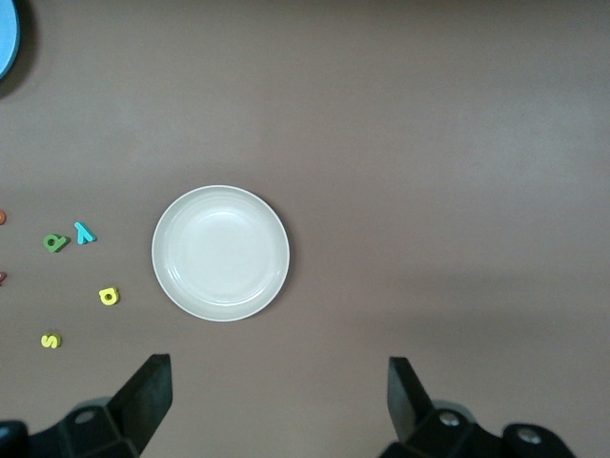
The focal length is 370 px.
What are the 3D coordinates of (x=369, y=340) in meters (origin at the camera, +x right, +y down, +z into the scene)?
(0.095, 0.168, 0.565)

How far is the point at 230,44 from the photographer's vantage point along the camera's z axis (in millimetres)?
520

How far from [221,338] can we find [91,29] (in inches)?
19.22

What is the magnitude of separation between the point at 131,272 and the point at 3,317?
0.712ft

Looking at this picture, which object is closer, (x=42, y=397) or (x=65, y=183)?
(x=65, y=183)

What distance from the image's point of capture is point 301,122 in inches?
20.87

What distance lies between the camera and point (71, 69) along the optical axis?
52.6cm

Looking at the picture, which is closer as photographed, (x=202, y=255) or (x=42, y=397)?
(x=202, y=255)

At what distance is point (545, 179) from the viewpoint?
21.05 inches

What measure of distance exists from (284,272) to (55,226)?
354mm

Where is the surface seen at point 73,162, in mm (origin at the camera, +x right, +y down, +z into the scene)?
(-345, -100, 541)

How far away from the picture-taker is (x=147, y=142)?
1.759 ft

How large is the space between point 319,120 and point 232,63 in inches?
5.85

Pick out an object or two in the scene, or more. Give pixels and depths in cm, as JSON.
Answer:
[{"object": "empty beige plate", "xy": [220, 252], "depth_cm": 54.8}]

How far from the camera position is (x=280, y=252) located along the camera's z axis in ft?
1.758

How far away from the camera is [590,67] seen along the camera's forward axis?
0.517 m

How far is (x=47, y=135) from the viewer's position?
0.537 metres
